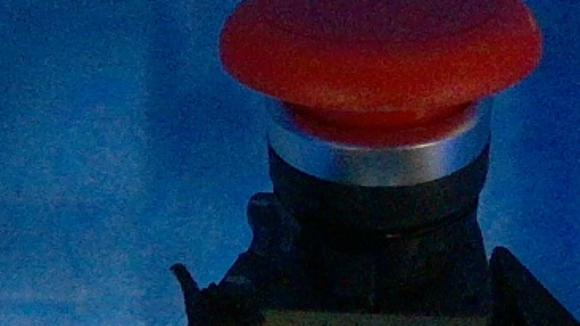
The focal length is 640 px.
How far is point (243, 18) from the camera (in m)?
0.08
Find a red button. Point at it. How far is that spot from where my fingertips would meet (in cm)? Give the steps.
Where the fingertips would meet: pixel (374, 272), depth ~ 10.0 cm
Red button: pixel (361, 46), depth ~ 7.0 cm
Forward = object depth - fingertip depth = 7.0 - 10.0 = -3.0 cm
Right of the fingertips ~ -0.4 cm
Down from the fingertips ~ -3.2 cm
Distance = sqrt(forward**2 + right**2 + down**2) = sqrt((-3.0)**2 + (-0.4)**2 + (-3.2)**2) = 4.4 cm
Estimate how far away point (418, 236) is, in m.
0.08
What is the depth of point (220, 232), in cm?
17.8
